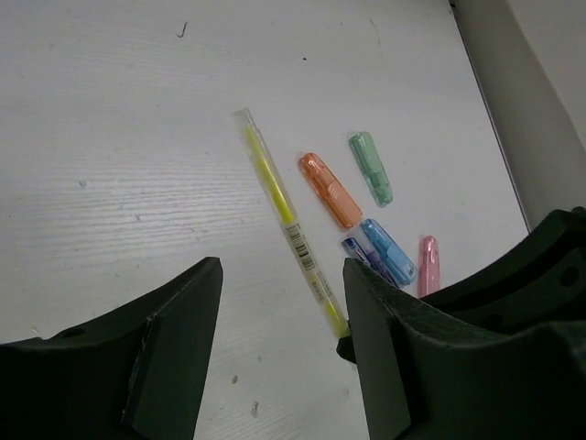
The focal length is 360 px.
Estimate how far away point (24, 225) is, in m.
0.213
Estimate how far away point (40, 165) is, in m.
0.226
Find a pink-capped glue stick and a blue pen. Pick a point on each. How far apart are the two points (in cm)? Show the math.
Pink-capped glue stick: at (428, 284), depth ≈ 39.9 cm
Blue pen: at (404, 270), depth ≈ 37.8 cm
Offset across the image ≈ 3.8 cm
Depth offset = 39.9 - 37.8 = 2.1 cm
Total distance = sqrt(offset across the image^2 + depth offset^2) = sqrt(3.8^2 + 2.1^2) = 4.3 cm
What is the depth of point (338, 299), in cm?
33.5
